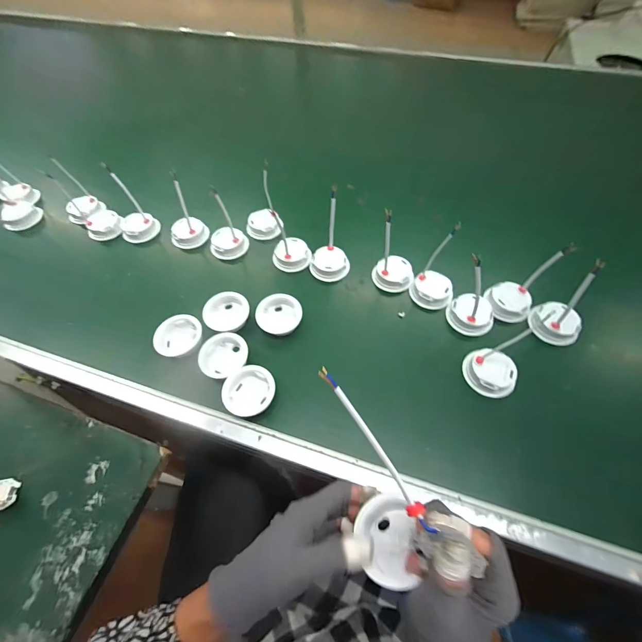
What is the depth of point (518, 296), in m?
0.45
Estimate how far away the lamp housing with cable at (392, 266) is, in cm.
51.8
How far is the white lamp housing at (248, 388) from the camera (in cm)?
45.0
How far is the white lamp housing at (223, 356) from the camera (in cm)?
48.5
